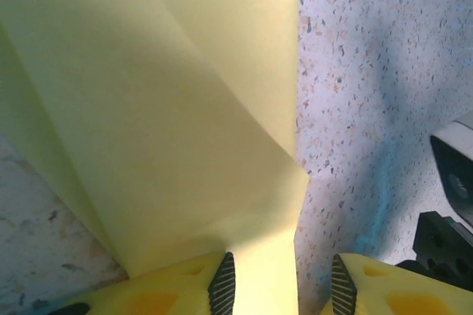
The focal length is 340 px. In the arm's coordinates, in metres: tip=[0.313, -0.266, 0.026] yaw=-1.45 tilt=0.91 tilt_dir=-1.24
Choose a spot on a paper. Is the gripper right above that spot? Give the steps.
Paper: at (173, 109)
Spot straight below the gripper: (248, 252)
Gap right in the image ≈ -0.021 m
Gap up in the image ≈ 0.046 m
Image right, in the arm's axes = (cos(yaw), sin(yaw)) = (cos(-1.45), sin(-1.45)) = (0.121, -0.993)
Image up, in the arm's axes = (-sin(yaw), cos(yaw)) = (0.993, 0.121)
Move = gap right * image right + gap up * image up = -0.021 * (0.121, -0.993) + 0.046 * (0.993, 0.121) = (0.043, 0.026) m
Target = tip + move = (0.313, -0.266) + (0.043, 0.026) = (0.356, -0.240) m
Distance to move = sqrt(0.043^2 + 0.026^2) = 0.050 m
Lined up (within 0.02 m)? 0.050 >= 0.02, so no
